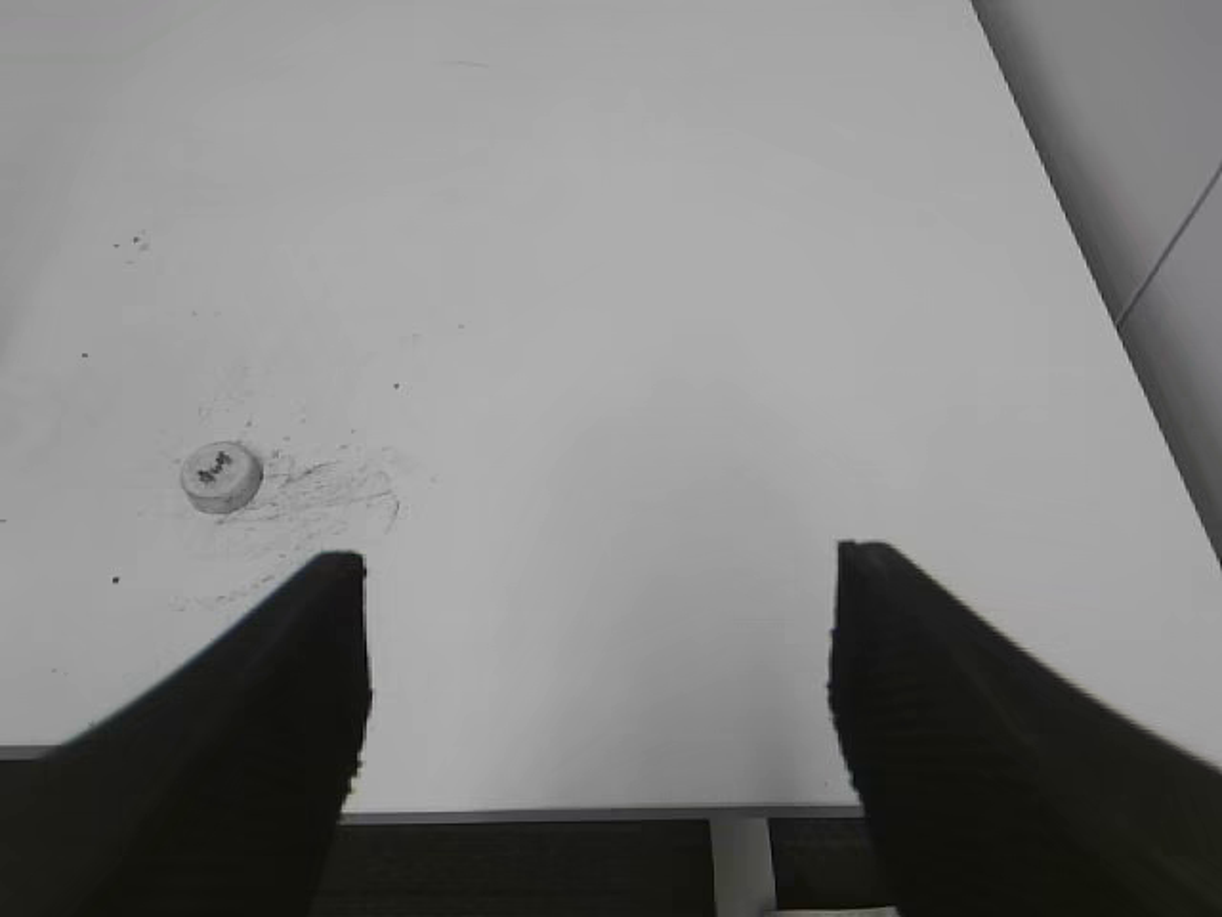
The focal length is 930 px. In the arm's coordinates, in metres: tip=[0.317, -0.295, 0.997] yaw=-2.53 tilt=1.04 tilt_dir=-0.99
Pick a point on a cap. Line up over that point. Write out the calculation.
Cap: at (222, 474)
Where the gripper would land: (560, 905)
Error right in the picture ≈ -0.138 m
Error up in the picture ≈ 0.159 m
Picture right, in the arm's axes = (cos(yaw), sin(yaw)) = (cos(-2.53), sin(-2.53)) = (-0.819, -0.574)
Picture up, in the arm's axes = (-sin(yaw), cos(yaw)) = (0.574, -0.819)
Move = error right · picture right + error up · picture up = -0.138 · (-0.819, -0.574) + 0.159 · (0.574, -0.819) = (0.204, -0.051) m
New position = tip + move = (0.317, -0.295) + (0.204, -0.051) = (0.521, -0.346) m
Distance to move = √(0.204² + (-0.051)²) = 0.210 m
Lined up already (within 0.02 m)? 0.210 ≥ 0.02, so no
